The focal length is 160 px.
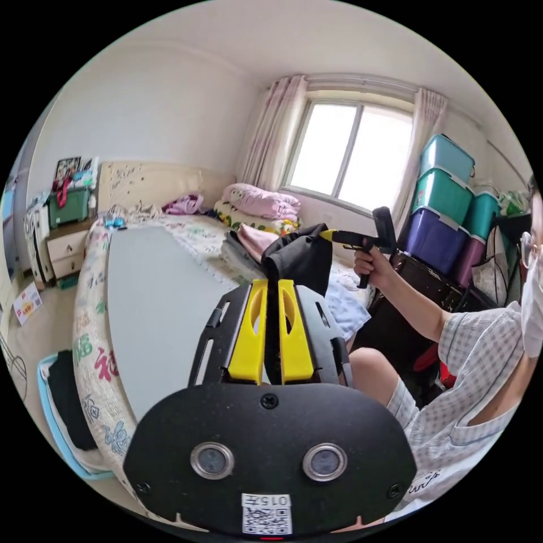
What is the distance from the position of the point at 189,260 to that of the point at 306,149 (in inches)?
84.35

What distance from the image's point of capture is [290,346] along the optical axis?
0.072m

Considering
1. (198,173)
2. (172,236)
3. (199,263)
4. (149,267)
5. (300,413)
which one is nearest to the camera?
(300,413)

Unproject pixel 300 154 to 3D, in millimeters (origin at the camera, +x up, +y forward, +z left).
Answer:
(1722, 1823, -383)

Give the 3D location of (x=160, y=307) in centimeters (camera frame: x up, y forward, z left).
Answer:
(-10.6, 45.4, 38.6)

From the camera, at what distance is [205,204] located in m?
2.041

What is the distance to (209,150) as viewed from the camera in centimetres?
172.7

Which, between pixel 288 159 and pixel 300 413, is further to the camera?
pixel 288 159

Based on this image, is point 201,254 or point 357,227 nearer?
point 201,254

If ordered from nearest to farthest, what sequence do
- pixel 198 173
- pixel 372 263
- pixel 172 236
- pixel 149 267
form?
1. pixel 372 263
2. pixel 149 267
3. pixel 172 236
4. pixel 198 173

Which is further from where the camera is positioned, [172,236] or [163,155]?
[163,155]

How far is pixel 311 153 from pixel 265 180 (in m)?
0.759

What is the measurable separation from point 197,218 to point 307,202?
1.304 m

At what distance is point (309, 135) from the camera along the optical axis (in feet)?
5.422

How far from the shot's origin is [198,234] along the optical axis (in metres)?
1.176

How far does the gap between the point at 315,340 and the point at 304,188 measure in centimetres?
227.7

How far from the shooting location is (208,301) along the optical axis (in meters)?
0.558

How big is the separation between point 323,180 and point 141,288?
217.3 cm

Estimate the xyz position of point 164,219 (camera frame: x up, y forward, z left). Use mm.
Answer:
(580, 1334, 1118)

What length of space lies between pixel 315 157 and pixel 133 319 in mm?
2419

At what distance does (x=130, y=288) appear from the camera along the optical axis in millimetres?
468

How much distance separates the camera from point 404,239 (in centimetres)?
105.8

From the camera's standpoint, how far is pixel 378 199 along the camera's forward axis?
147.8cm
